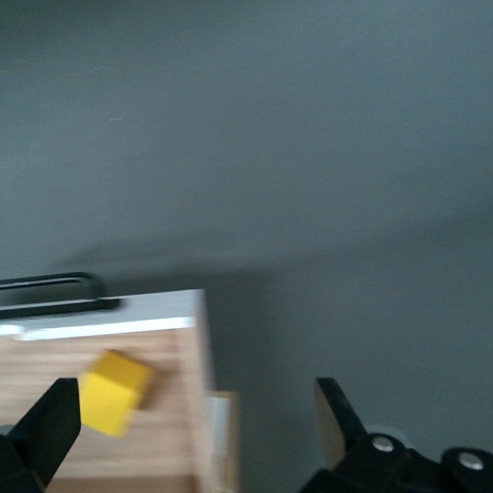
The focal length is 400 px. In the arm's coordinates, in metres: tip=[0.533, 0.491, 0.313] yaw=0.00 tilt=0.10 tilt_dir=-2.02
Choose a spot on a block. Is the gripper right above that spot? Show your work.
Block: pixel (114, 390)
Spot straight below the gripper: (215, 244)
Error right in the image: about -0.086 m
Error up in the image: about -0.103 m
Image right, in the arm's axes = (cos(yaw), sin(yaw)) = (cos(0.00), sin(0.00)) = (1.000, 0.000)
Image up, in the arm's axes = (-sin(yaw), cos(yaw)) = (0.000, 1.000)
Move = error right * image right + error up * image up = -0.086 * (1.000, 0.000) + (-0.103) * (0.000, 1.000) = (-0.086, -0.103) m
Target = tip + move = (0.533, 0.491) + (-0.086, -0.103) = (0.447, 0.388) m
Distance to move = sqrt((-0.086)^2 + (-0.103)^2) = 0.134 m
Lined up (within 0.02 m)? 0.134 >= 0.02, so no
